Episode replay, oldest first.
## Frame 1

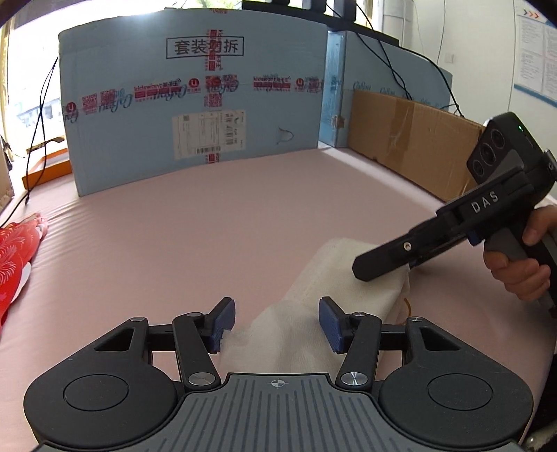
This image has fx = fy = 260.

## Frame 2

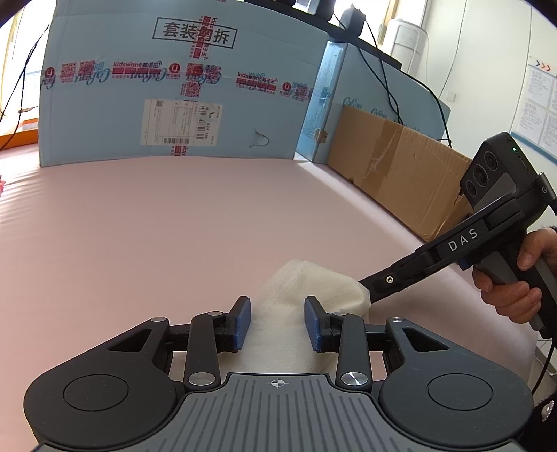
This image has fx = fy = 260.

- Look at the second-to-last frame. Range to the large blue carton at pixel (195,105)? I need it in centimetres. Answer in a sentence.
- Judging by eye, the large blue carton at pixel (195,105) is 36.0 cm from the camera.
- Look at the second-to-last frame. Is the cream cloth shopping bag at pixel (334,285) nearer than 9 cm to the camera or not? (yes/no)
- No.
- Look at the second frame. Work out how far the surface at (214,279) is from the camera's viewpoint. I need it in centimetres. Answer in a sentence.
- The picture puts the surface at (214,279) at a depth of 19.1 cm.
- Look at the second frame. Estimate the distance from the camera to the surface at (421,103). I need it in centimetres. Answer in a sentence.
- The distance from the camera to the surface at (421,103) is 55.1 cm.
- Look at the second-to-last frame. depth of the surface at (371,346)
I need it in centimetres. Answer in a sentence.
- The surface at (371,346) has a depth from the camera of 7.5 cm.
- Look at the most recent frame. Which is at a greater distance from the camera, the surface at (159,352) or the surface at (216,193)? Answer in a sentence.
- Checking the surface at (159,352) against the surface at (216,193), the farther from the camera turns out to be the surface at (216,193).
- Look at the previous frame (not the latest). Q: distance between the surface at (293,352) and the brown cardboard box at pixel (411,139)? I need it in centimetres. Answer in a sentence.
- The straight-line distance between the surface at (293,352) and the brown cardboard box at pixel (411,139) is 41.5 cm.
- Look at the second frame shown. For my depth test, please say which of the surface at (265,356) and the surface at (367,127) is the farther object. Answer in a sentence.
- Looking at the surface at (265,356) and the surface at (367,127), the one further back is the surface at (367,127).
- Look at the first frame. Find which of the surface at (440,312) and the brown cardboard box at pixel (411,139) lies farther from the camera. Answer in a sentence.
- Between the surface at (440,312) and the brown cardboard box at pixel (411,139), the one lying at greater depth is the brown cardboard box at pixel (411,139).
